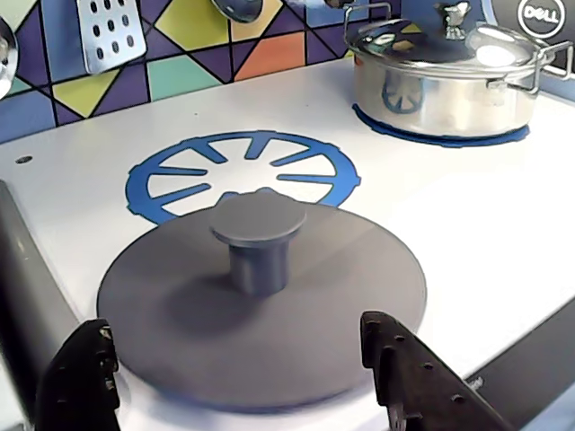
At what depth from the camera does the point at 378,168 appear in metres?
0.27

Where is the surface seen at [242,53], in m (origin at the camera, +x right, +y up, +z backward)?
(-0.043, 0.104, -0.381)

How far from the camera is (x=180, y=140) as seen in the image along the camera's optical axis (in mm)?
303

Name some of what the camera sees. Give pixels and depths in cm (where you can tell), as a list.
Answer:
- sink wall (22, 279)
- lid (296, 336)
- shiny steel pot (445, 75): 27.2 cm
- blue burner ring (181, 175)

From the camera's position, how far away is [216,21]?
0.36 meters

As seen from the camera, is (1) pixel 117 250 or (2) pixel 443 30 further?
(2) pixel 443 30

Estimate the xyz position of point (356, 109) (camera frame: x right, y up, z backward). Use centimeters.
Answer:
(2.8, 5.9, -33.9)

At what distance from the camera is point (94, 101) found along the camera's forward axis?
0.34 meters

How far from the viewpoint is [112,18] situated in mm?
310

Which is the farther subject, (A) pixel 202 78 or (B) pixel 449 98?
(A) pixel 202 78

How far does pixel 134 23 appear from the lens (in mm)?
318

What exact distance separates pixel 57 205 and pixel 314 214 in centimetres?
11.1

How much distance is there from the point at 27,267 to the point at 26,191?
0.233 ft

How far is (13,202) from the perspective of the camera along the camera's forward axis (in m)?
0.25

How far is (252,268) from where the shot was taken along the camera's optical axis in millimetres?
169

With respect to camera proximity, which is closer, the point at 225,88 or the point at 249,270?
the point at 249,270

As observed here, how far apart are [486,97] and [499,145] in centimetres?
2.7
